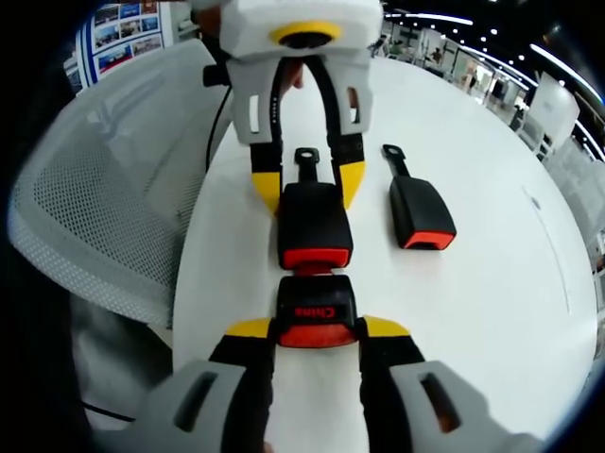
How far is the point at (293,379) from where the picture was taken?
The depth is 10.7 centimeters.
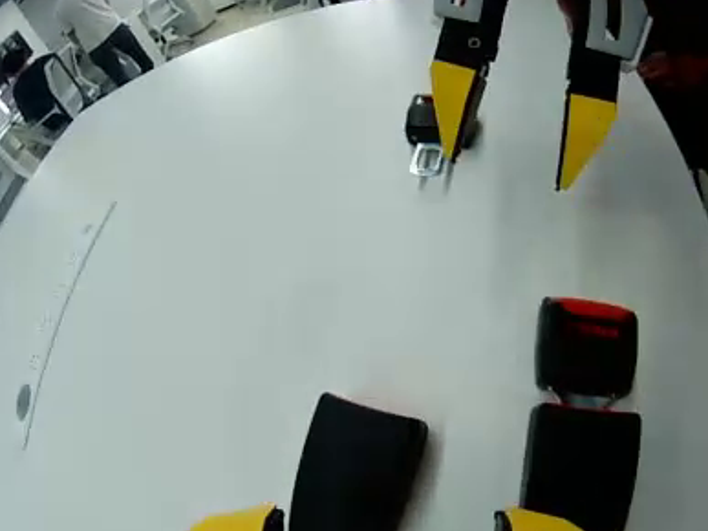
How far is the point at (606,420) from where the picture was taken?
The depth is 12.4 centimeters.
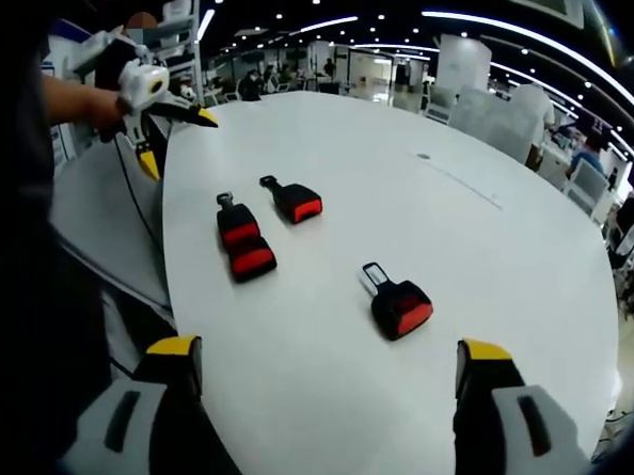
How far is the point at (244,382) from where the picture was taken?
The depth is 16.2 centimeters.
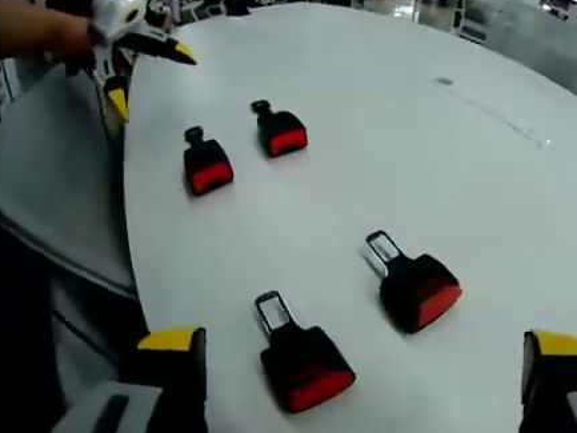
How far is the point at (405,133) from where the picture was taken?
The depth is 34.5 centimeters.
